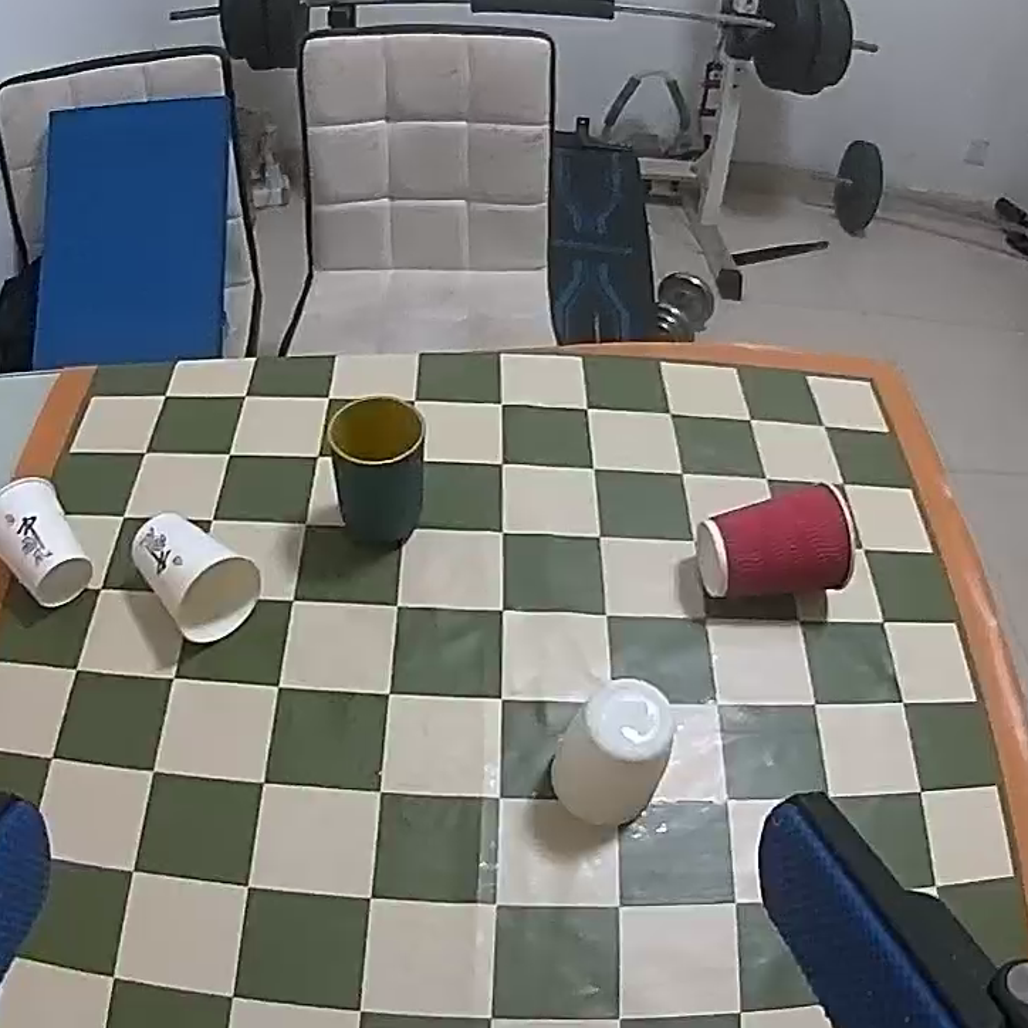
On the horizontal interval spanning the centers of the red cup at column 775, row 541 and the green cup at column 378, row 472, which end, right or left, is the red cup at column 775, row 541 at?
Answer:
Right.
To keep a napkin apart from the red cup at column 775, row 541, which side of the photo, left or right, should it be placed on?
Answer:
Left.
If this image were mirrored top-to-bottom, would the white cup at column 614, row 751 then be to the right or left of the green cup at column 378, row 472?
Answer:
Right.
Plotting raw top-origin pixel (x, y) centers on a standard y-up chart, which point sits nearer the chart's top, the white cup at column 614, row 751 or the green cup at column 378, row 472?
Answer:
The white cup.
